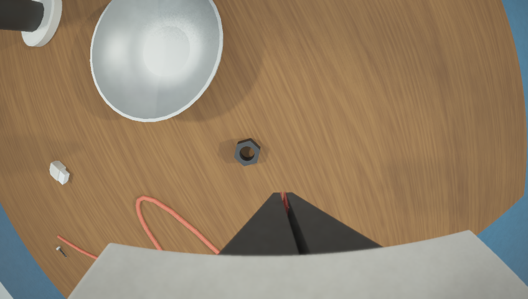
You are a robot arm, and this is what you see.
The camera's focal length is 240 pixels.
to reach the bowl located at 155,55 do the jaws go right? (yes/no)
no
sideways + vertical offset from gripper axis to point 43,70
Use a full sentence.
Getting the TCP in line with point 43,70 takes 33.9 cm to the left and 10.1 cm up.
The plug or the nut — which is the hand nearer to? Use a full sentence.
For the plug versus the nut, the item nearer the tool tip is the nut.
Relative to my gripper, is point 82,230 on the left or the right? Use a full sentence.
To reach point 82,230, the hand has to go left.
I want to point straight at the bowl. In my camera view, up or down? Use a full sentence.
In image space, the end effector points at the bowl after moving up.
How far is point 72,147 displaced sideways from the gripper fingers? Use a full sentence.
Measured sideways from the fingers, the position of point 72,147 is 28.5 cm to the left.
Approach-axis distance from fingertips to the bowl, please. Use a full sentence.
In the gripper's forward direction, the gap from the tips to the bowl measures 15.6 cm.
